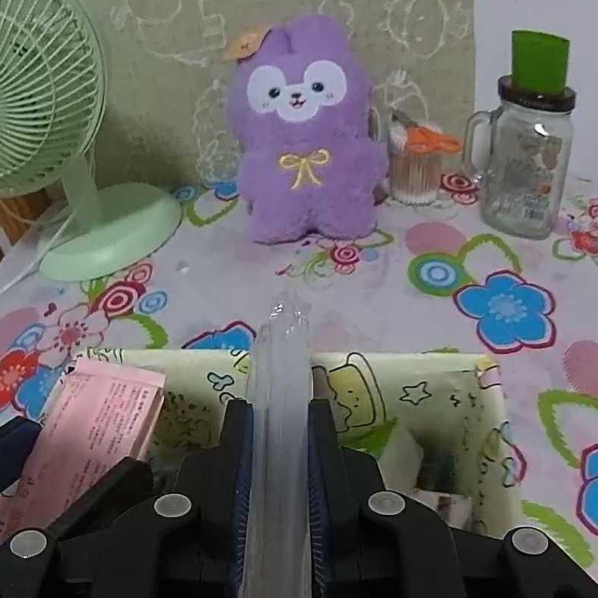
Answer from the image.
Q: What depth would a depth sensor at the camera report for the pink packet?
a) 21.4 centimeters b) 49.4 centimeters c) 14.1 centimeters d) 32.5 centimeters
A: c)
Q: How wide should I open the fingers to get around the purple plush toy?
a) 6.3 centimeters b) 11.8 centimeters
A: b)
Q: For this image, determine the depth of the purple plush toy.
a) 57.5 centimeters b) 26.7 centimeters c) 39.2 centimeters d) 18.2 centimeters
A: c)
